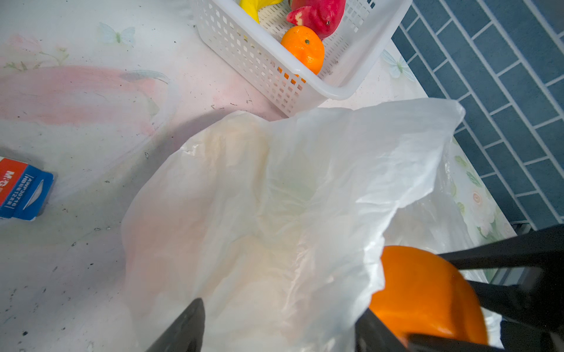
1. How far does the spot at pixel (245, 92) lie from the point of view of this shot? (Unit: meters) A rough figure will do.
0.31 m
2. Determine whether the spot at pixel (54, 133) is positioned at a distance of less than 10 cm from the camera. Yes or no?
no
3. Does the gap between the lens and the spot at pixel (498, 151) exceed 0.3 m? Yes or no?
yes
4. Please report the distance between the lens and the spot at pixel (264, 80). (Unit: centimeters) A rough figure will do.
28 cm
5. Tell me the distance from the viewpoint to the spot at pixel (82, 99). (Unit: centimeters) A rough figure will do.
23 cm
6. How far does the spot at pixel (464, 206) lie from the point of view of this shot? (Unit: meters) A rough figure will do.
0.41 m
